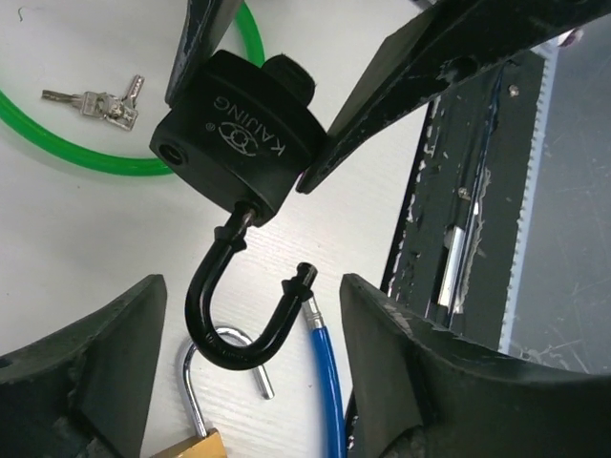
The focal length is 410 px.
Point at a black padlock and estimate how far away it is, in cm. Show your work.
Position in the image: (239, 134)
Edge pixels: (188, 86), (306, 167)
Apparent size = sqrt((306 - 188)**2 + (167 - 86)**2) = 143 px
True size ~ 5.2 cm
Depth = focal length * true size / apparent size = 410 * 5.2 / 143 = 14.9 cm
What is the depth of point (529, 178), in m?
0.385
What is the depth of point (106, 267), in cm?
25.6
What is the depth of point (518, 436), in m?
0.054
